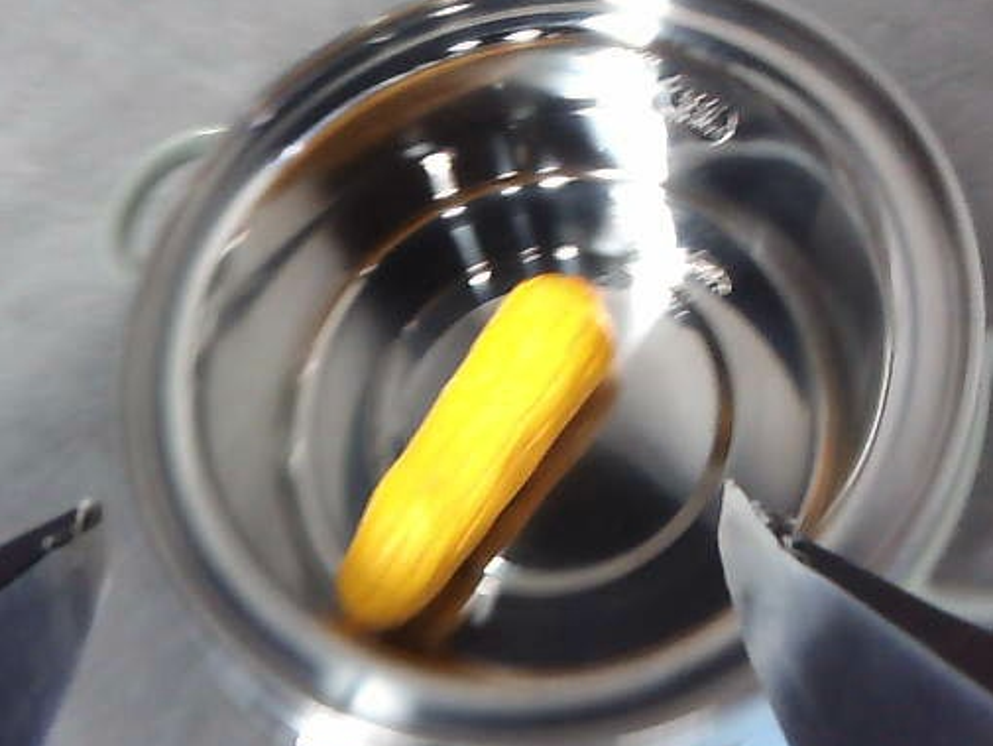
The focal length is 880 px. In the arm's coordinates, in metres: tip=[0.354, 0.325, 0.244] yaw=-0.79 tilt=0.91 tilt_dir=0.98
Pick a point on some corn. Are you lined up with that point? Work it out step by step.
Corn: at (535, 363)
Spot straight below the gripper: (563, 719)
Offset right in the picture ≈ 0.007 m, after correcting for the viewing angle (in raw pixels, the point is left of the landing spot)
Offset up in the picture ≈ 0.093 m
Picture right, in the arm's axes = (cos(yaw), sin(yaw)) = (cos(-0.79), sin(-0.79)) = (0.704, -0.710)
Picture up, in the arm's axes = (-sin(yaw), cos(yaw)) = (0.710, 0.704)
Move = offset right × picture right + offset up × picture up = 0.007 × (0.704, -0.710) + 0.093 × (0.710, 0.704) = (0.071, 0.061) m
Goal = tip + move = (0.354, 0.325) + (0.071, 0.061) = (0.425, 0.386) m
Length of the move = √(0.071² + 0.061²) = 0.094 m
Lined up (within 0.02 m)? 0.094 ≥ 0.02, so no
